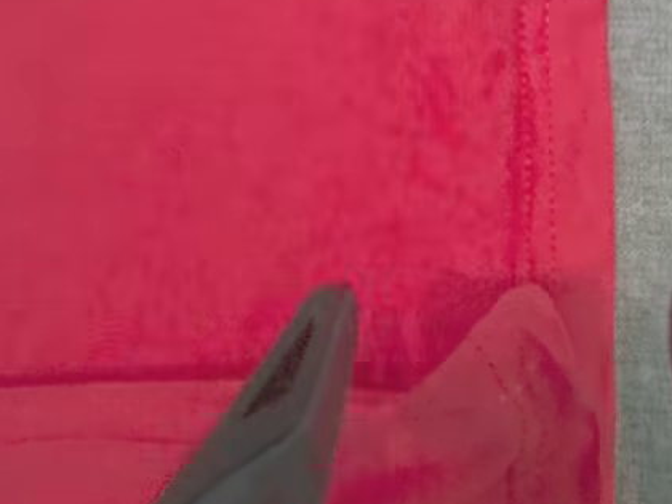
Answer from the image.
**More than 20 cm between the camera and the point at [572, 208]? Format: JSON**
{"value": false}

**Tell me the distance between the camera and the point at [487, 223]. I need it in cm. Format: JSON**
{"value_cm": 14.3}

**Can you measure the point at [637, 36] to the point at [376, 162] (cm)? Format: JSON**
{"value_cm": 5.5}

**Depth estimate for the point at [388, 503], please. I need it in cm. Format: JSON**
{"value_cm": 13.6}

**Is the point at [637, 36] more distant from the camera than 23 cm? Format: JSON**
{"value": false}

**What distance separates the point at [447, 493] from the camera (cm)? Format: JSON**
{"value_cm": 13.4}

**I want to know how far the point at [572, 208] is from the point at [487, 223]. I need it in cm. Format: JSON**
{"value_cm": 1.6}

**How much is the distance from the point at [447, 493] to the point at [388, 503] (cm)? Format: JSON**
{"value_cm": 1.0}

